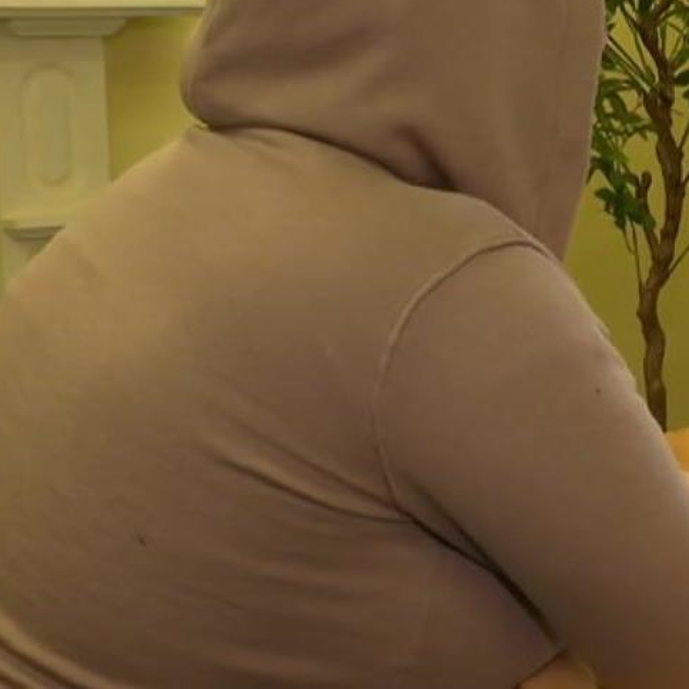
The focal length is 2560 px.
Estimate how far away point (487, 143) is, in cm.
187.8
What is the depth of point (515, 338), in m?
1.79
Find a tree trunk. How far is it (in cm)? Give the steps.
Location: (668, 224)
Edges: (658, 14), (658, 427)
Size in the image = 427 - 14 = 413 px
True size ≈ 66.0 cm
Distance from the camera = focal length * true size / size in the image = 2560 * 66.0 / 413 = 409.1 cm
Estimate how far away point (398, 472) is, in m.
1.80
